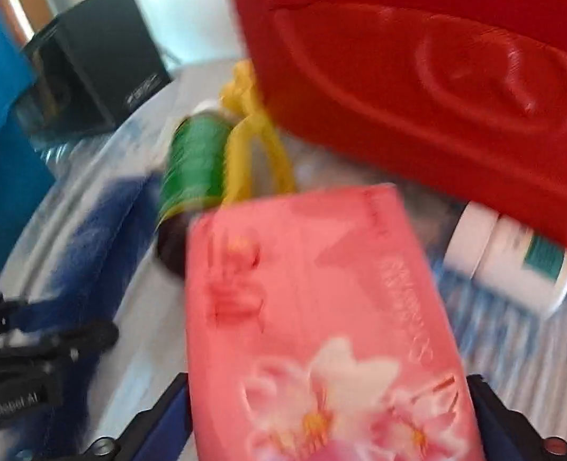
With the spot at pixel column 317, row 262 set to zero depth, the spot at pixel column 155, row 200 sits at 5.2 in.
Along the camera's viewing axis, the spot at pixel column 406, row 18 is 3.6 in out.
Seen from the camera, the spot at pixel column 527, row 370 lies at a depth of 4.1 in.
The distance from the camera to the spot at pixel column 100, row 312 is 7.4 in.
The segment joining the spot at pixel column 61, row 181 and the spot at pixel column 155, row 200 has a length of 8.0 in.
Along the camera's viewing axis, the spot at pixel column 61, row 181 is 12.8 in out.
The spot at pixel column 406, row 18 and the spot at pixel column 317, row 262 sit about 3.6 in from each other.
From the lens, the spot at pixel column 565, row 95 is about 2.7 in away.
